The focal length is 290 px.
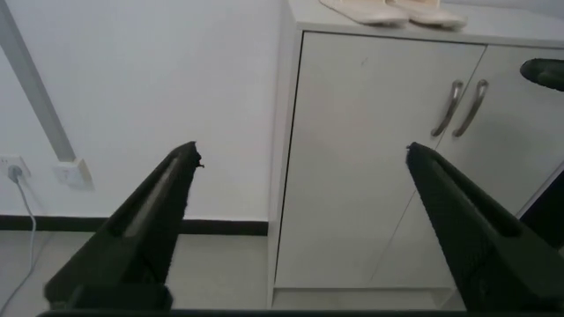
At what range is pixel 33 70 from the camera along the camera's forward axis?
461mm

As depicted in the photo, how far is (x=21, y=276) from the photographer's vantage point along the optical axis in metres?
0.599

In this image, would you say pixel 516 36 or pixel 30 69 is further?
pixel 30 69

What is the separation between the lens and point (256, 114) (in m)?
0.539

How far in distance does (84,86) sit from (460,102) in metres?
0.574

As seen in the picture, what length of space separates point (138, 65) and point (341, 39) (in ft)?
1.186

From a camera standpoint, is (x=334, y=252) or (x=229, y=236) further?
(x=229, y=236)

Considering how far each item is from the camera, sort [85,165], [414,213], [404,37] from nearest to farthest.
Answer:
1. [404,37]
2. [414,213]
3. [85,165]

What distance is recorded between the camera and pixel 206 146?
57.3cm

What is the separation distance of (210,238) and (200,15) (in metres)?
0.499

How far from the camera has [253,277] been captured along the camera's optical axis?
0.655 meters

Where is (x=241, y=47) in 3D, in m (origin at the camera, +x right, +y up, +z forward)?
(-0.065, 0.190, 0.471)

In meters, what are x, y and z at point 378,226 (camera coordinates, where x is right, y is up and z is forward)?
(0.157, -0.105, 0.458)

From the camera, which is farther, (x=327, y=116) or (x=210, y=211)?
(x=210, y=211)

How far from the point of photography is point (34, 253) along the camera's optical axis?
0.635m

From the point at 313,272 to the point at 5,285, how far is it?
64.0cm

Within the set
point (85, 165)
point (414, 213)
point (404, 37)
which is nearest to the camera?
point (404, 37)

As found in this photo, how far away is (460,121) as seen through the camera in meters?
0.339

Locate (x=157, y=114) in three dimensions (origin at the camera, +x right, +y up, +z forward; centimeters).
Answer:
(-22.9, 8.8, 52.5)

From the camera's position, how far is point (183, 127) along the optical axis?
1.787 feet

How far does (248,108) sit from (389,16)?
1.036 feet

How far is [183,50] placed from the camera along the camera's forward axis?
1.535ft

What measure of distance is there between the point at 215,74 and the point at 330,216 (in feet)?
1.007
